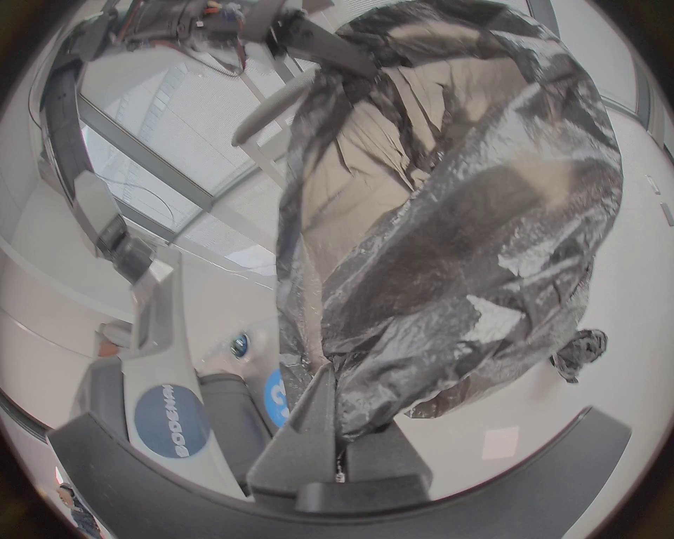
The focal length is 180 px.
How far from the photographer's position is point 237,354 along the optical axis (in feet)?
0.943
